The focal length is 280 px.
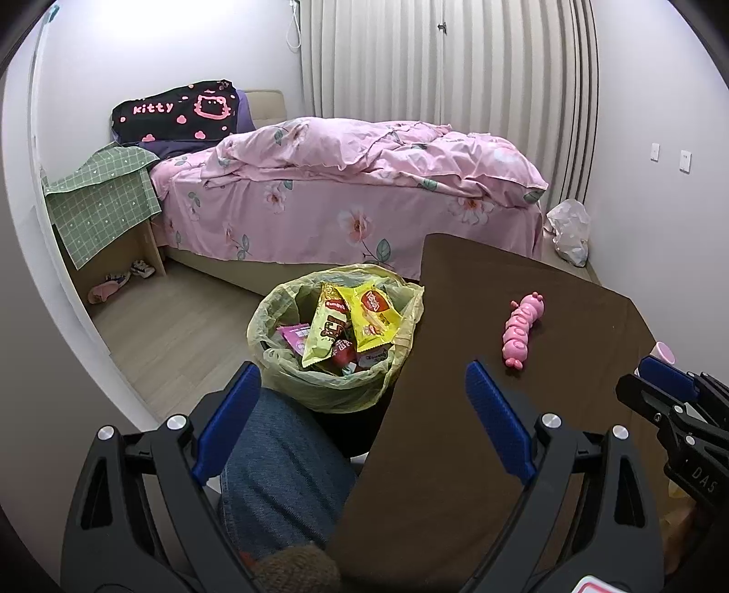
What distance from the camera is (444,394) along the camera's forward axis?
25.4cm

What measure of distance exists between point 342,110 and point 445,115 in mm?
972

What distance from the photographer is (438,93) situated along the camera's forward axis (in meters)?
1.839

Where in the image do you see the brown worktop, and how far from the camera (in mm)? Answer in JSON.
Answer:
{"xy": [569, 329], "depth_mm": 347}

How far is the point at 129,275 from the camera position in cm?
132.5

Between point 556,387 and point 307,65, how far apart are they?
121.93 inches

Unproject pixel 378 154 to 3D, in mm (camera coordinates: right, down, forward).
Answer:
(48, -371, 699)

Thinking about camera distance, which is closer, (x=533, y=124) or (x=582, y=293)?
(x=582, y=293)

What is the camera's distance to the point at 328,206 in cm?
77.8

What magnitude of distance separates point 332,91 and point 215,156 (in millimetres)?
1896

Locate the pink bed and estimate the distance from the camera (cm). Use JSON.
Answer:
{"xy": [346, 191], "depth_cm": 72.7}

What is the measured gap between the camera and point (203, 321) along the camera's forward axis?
109.4cm

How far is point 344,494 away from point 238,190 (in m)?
0.982

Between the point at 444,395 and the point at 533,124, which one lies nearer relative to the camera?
the point at 444,395

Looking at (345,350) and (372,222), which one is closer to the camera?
(345,350)

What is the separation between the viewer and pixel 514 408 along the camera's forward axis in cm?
7.4

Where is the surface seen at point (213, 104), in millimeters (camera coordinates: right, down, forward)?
(-1056, -1333, 1459)

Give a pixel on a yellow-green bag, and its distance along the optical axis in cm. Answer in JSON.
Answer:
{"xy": [296, 374], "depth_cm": 29.0}

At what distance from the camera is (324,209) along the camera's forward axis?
78.8cm

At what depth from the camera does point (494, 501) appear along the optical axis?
16.1 cm

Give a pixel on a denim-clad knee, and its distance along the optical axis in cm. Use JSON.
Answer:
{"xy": [282, 465], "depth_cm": 22.4}
